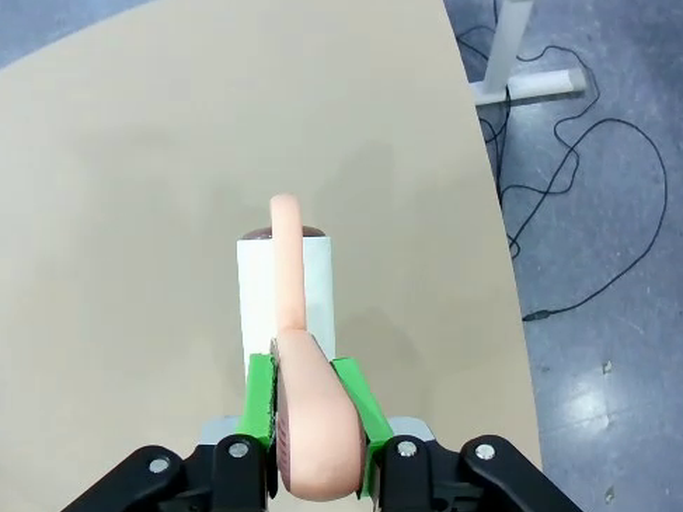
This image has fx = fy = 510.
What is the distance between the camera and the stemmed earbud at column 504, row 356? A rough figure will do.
not in frame
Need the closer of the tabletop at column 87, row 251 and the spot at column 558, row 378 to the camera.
the tabletop at column 87, row 251
